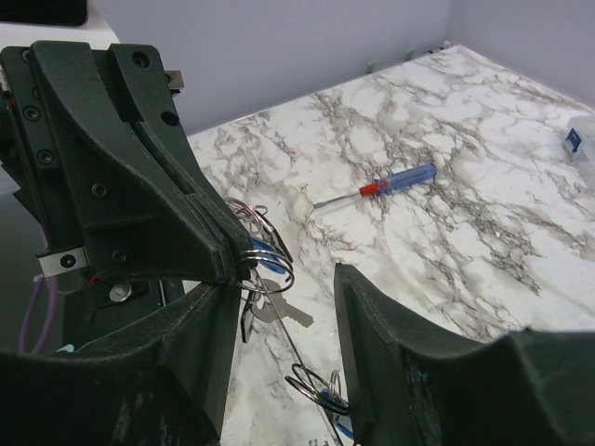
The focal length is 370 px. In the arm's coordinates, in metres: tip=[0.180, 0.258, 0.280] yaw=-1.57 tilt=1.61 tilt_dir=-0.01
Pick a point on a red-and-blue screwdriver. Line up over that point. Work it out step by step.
Red-and-blue screwdriver: pixel (420, 174)
Where the gripper would land: (327, 435)
Gap right in the picture ≈ 0.157 m
Gap up in the picture ≈ 0.332 m
Picture right, in the arm's axes = (cos(yaw), sin(yaw)) = (cos(-1.57), sin(-1.57)) = (0.001, -1.000)
Picture up, in the arm's axes = (-sin(yaw), cos(yaw)) = (1.000, 0.001)
Move = gap right × picture right + gap up × picture up = 0.157 × (0.001, -1.000) + 0.332 × (1.000, 0.001) = (0.332, -0.157) m
Goal = tip + move = (0.180, 0.258) + (0.332, -0.157) = (0.512, 0.101) m
Distance to move = √(0.332² + (-0.157)²) = 0.367 m
Lined up before moving (within 0.02 m)? 0.367 ≥ 0.02, so no
